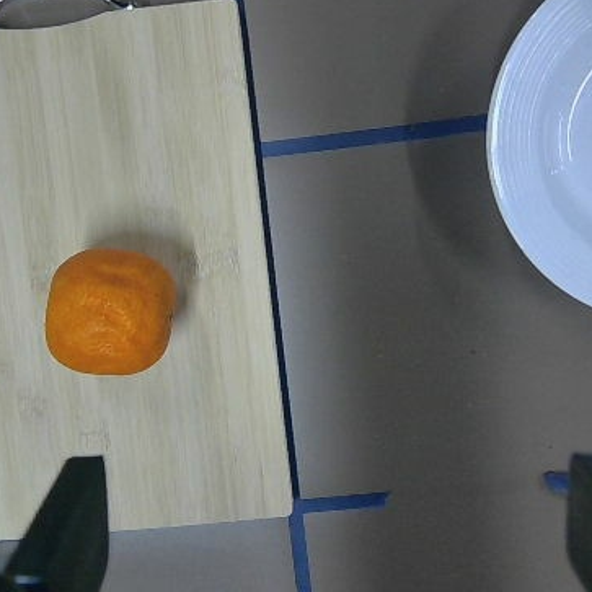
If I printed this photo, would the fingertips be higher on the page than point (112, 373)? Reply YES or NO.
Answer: NO.
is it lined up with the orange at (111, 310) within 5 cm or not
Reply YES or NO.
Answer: NO.
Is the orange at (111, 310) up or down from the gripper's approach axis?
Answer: Down.
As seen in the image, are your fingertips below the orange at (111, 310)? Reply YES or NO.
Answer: YES.
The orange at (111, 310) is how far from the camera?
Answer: 41.4 cm.
